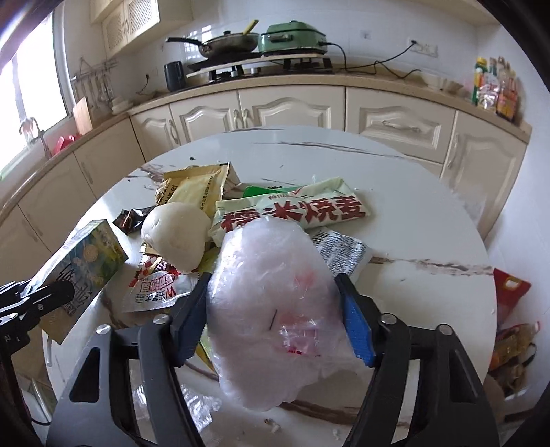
Locate a crumpled pinkish-white plastic bag with one point. -> (272, 327)
Find a round marble table. Give the pixel, then the depth in centimetres. -> (395, 179), 23.0 centimeters
Compute the depth of the yellow packet at (199, 189) in camera coordinates. -> 19.1 centimeters
If I'm looking through this camera, how far away is pixel (205, 344)? -> 10.9 centimeters
